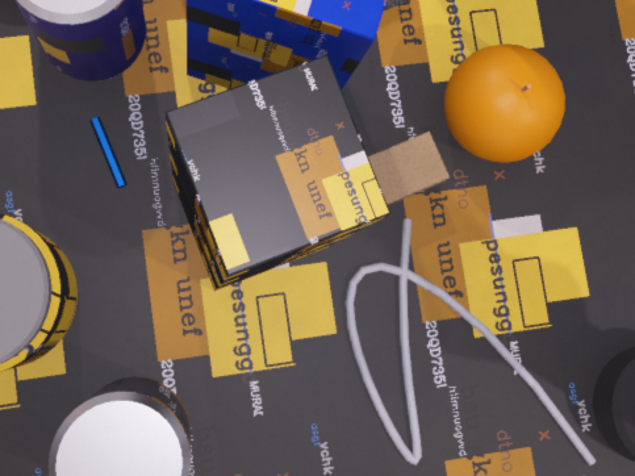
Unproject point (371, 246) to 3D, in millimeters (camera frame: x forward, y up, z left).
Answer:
(589, -5, -34)

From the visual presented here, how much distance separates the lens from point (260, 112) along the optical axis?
383 millimetres

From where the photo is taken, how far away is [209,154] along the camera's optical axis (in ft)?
1.243

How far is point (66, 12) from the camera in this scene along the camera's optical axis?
1.489 ft

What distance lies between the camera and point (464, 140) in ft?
1.850

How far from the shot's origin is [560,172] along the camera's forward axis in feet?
2.001

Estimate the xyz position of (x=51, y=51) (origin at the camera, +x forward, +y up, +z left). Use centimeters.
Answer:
(52.2, 10.5, 15.0)

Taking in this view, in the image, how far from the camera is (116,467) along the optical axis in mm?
439

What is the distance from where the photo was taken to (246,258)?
14.85 inches

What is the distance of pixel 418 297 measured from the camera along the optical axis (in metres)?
0.590

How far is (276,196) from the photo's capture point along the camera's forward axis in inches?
15.00

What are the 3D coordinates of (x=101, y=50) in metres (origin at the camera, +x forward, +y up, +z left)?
(0.512, 0.104, 0.120)
